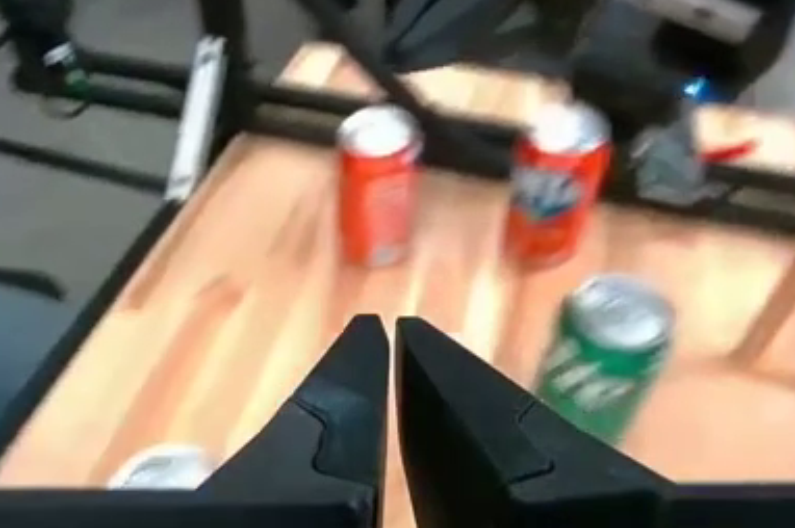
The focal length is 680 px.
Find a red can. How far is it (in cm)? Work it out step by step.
Pixel: (377, 134)
Edges: (378, 107), (378, 265)
Apparent span = 265 − 107 = 158 px
True span ≈ 12.7 cm
Distance from the camera = focal length × true span / apparent span = 680 × 12.7 / 158 = 54.7 cm
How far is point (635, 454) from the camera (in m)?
0.444
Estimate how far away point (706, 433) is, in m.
0.452
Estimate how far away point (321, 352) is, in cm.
51.0
